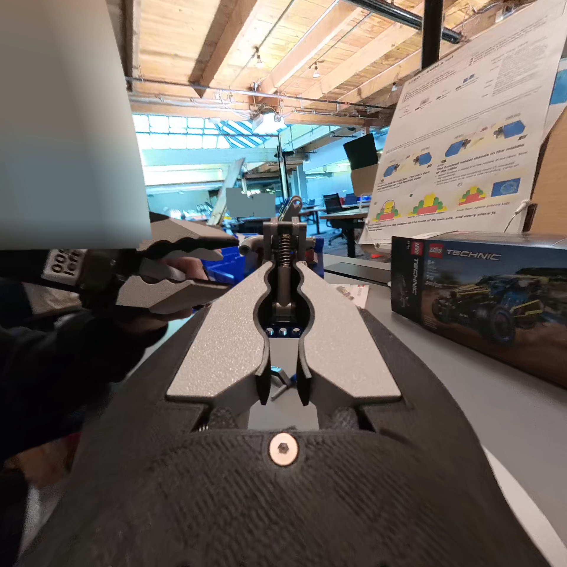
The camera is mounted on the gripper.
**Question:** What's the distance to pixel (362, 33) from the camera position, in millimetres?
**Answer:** 3965 mm

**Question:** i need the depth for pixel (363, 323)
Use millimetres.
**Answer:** 87 mm

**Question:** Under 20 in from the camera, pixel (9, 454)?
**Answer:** Yes

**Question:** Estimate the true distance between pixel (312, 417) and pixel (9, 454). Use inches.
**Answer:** 12.8 in

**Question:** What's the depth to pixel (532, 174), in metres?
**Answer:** 0.338 m

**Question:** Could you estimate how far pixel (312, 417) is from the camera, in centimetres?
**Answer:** 24.8 cm

